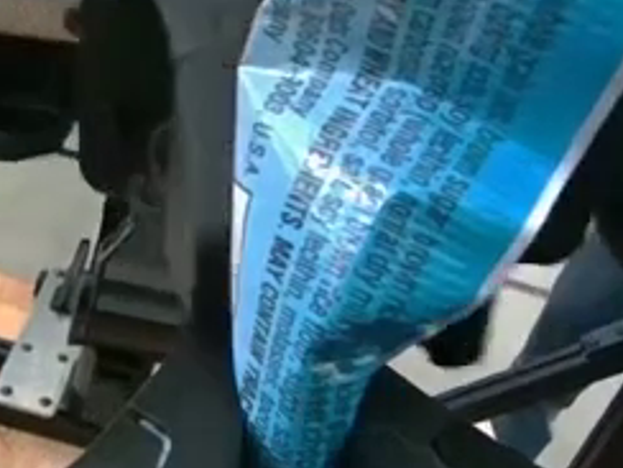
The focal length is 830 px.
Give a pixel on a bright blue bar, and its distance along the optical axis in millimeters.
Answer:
(463,90), 75 millimeters

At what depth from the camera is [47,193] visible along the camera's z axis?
2.511 metres

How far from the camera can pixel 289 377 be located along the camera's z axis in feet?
0.253

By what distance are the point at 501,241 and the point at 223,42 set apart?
58 mm

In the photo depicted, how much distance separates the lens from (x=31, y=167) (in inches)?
102.65

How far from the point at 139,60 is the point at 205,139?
0.043 m

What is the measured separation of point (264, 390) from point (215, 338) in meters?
0.017

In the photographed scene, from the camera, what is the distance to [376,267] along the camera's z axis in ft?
0.247

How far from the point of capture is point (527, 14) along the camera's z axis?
0.072 meters

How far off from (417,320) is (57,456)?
0.570 m

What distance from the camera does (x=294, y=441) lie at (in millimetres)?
76

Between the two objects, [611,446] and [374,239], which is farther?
[611,446]

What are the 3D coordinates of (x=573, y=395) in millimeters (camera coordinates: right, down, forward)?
(187, 117, 643)

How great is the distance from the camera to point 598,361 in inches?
23.30

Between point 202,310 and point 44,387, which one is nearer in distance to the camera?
point 202,310

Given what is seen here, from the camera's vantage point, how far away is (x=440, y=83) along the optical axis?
2.99 inches

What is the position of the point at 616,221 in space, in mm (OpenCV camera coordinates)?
(57, -3, 167)
